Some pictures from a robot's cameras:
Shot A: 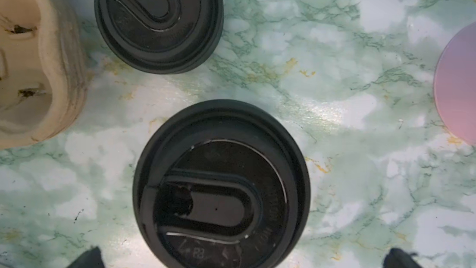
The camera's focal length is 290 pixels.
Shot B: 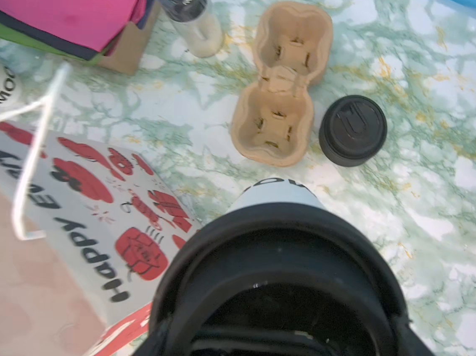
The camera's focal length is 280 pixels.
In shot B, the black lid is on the right.
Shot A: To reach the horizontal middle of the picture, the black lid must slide right.
